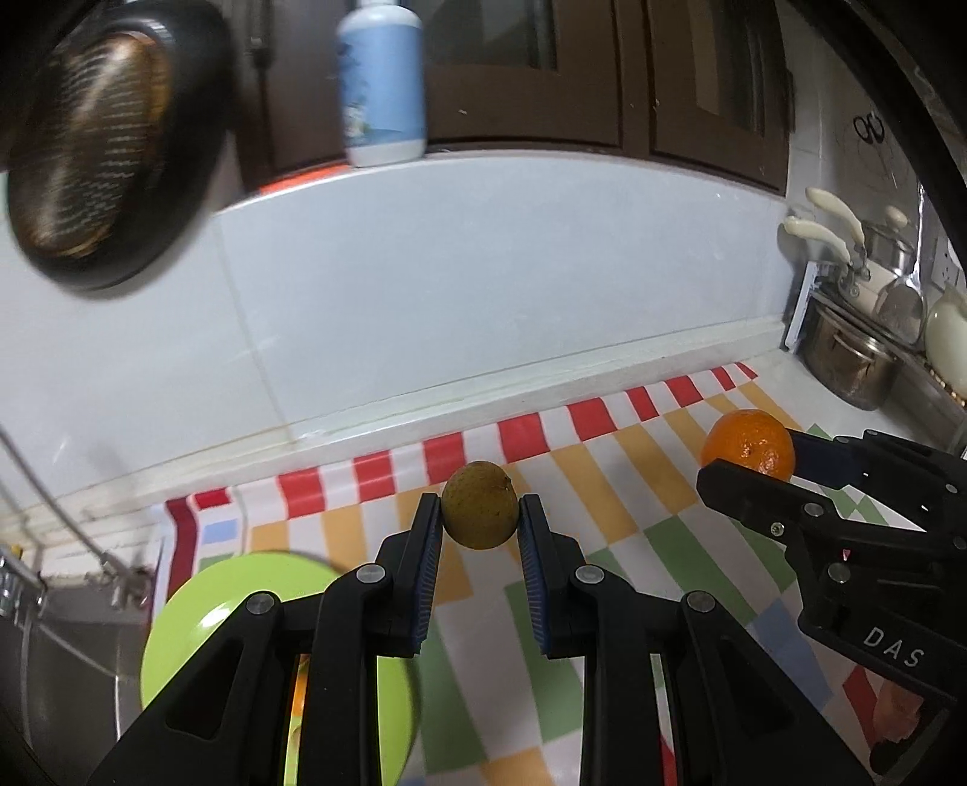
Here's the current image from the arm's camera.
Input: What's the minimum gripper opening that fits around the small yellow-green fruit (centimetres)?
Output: 2.4 centimetres
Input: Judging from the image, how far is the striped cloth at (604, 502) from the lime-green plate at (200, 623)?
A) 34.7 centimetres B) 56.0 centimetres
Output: A) 34.7 centimetres
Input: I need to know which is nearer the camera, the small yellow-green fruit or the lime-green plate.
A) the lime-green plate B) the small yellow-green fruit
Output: B) the small yellow-green fruit
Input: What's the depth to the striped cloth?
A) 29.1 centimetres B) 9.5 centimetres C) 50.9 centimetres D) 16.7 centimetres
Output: A) 29.1 centimetres
